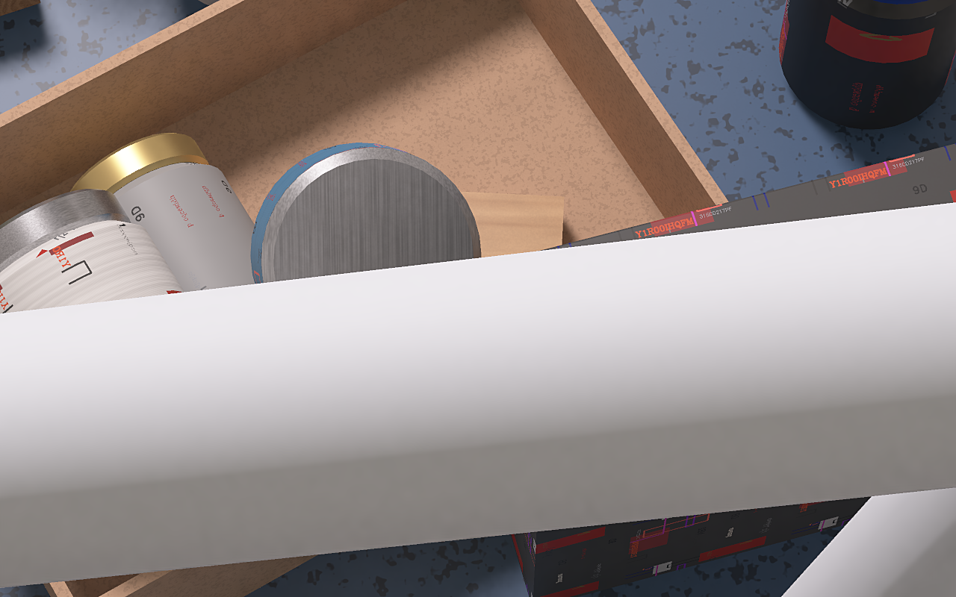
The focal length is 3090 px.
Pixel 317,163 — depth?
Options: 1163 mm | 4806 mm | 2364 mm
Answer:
1163 mm
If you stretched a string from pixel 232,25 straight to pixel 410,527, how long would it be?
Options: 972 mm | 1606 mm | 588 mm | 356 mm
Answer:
588 mm
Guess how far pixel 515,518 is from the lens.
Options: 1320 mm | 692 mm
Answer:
692 mm
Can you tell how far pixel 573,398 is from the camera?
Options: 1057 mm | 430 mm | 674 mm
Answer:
674 mm
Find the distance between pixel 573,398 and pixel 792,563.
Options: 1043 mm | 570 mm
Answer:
570 mm
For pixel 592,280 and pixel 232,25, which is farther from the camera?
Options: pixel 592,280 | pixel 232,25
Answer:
pixel 232,25
